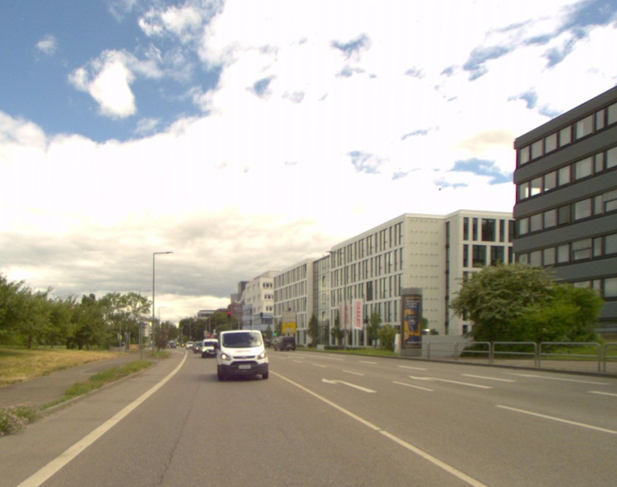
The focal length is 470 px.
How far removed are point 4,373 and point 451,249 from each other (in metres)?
59.5

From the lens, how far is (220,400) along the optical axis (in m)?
11.9

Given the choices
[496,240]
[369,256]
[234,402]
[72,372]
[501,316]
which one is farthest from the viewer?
[369,256]

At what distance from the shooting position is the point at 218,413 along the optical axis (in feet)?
32.3

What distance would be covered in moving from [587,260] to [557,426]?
38.8m

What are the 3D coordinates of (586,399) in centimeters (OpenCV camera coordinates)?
(645, 379, 1188)

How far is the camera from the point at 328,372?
2161 centimetres

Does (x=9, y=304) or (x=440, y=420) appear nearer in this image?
(x=440, y=420)

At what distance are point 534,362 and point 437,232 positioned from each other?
4675 cm

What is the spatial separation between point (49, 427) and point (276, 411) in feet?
16.1

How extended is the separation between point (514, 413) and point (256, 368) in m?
10.1

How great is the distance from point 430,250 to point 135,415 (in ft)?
203

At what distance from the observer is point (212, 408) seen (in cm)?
1068

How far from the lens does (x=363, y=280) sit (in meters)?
77.7

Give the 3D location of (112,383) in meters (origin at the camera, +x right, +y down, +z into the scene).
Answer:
(-7.25, 5.03, 15.71)

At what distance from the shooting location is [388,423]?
29.0ft

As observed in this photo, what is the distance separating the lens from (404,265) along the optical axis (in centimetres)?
6783

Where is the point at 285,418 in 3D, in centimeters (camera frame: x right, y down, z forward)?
(-48, 358, 924)

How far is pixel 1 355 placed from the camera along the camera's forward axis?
25742 millimetres

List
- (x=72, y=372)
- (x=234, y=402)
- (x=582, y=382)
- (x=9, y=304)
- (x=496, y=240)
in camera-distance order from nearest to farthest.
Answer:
(x=234, y=402) → (x=582, y=382) → (x=9, y=304) → (x=72, y=372) → (x=496, y=240)

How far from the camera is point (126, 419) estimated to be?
902 cm

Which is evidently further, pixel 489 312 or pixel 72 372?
pixel 489 312

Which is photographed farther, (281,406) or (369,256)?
(369,256)
